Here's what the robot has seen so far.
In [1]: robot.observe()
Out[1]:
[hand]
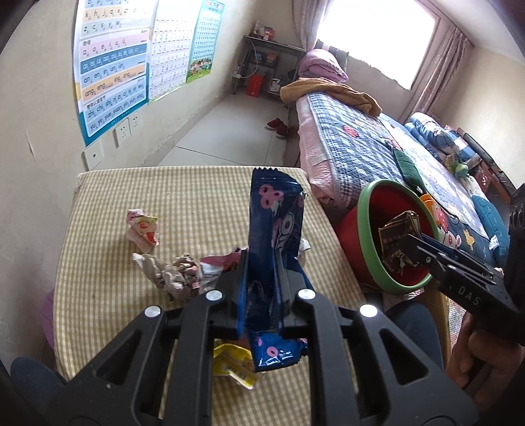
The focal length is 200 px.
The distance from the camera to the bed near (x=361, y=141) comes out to 736 mm.
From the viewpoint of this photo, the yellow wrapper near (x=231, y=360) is 191 mm away.
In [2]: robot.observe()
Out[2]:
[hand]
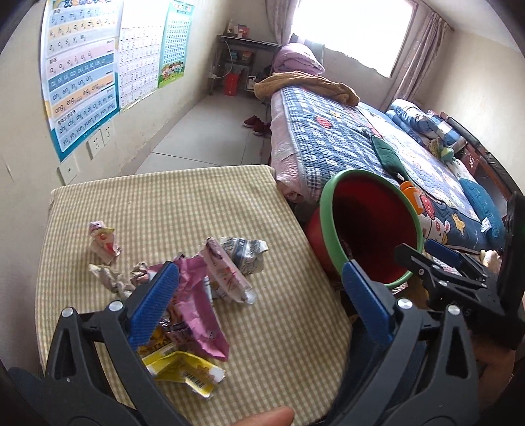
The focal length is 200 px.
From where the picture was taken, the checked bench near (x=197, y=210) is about 371 mm away.
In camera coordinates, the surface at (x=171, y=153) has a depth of 1176 mm.
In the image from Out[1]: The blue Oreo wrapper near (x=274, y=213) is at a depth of 103 mm.
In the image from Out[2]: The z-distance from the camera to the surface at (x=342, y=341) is 253 mm.
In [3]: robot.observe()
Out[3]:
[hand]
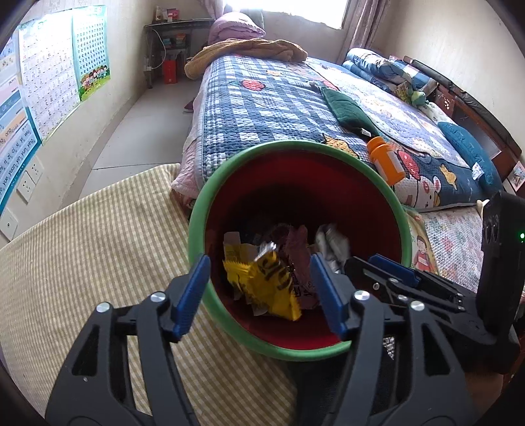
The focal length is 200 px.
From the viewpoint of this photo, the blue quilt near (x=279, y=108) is 482 mm away.
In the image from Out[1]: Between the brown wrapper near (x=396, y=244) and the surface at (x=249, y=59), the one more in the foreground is the brown wrapper near (x=396, y=244).
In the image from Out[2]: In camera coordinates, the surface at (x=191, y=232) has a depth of 336 mm.
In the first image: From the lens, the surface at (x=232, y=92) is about 2047 mm away.
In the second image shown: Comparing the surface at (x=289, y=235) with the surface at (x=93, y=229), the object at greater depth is the surface at (x=289, y=235).
